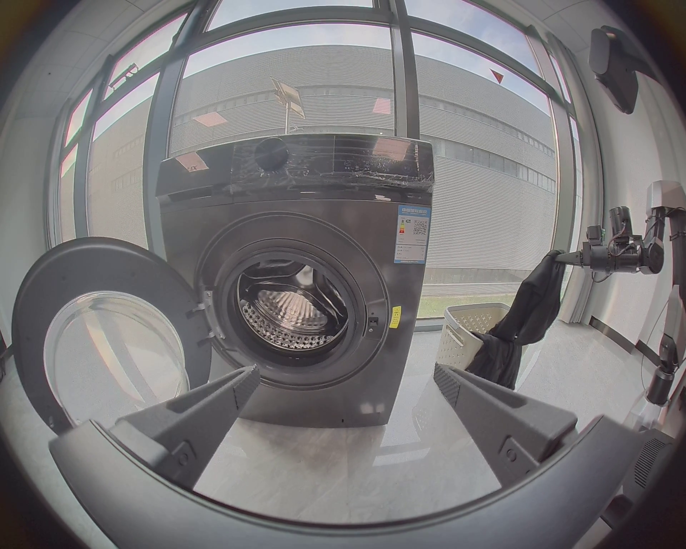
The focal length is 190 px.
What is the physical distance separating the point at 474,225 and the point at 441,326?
68.5cm

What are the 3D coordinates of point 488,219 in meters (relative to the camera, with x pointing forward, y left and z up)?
(0.980, -0.936, 0.354)

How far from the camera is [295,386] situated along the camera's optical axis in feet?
1.516

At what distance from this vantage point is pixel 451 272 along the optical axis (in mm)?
1105

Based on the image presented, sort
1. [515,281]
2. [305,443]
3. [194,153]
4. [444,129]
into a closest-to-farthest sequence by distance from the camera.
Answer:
[194,153], [305,443], [444,129], [515,281]

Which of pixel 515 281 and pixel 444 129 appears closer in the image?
pixel 444 129

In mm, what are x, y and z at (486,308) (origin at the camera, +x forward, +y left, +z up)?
(728, -669, -162)

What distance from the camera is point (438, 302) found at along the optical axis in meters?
1.168

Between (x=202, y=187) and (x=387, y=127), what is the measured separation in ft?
3.085

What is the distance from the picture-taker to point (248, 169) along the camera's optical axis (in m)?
0.285

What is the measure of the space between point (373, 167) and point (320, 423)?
73.7 centimetres

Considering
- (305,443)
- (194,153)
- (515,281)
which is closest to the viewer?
(194,153)

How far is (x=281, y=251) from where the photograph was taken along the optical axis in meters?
0.348

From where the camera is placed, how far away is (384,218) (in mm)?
328

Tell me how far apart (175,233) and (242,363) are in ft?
1.220

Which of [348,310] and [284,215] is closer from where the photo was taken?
[284,215]

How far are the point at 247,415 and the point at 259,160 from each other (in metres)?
0.777

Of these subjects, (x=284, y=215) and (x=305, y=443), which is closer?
(x=284, y=215)

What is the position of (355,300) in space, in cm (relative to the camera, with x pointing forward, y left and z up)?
(38.8, -2.5, -5.5)

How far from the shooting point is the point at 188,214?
0.310 meters

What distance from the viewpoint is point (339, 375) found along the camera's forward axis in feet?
1.484

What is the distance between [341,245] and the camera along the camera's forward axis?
1.141ft

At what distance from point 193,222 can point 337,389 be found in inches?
21.33
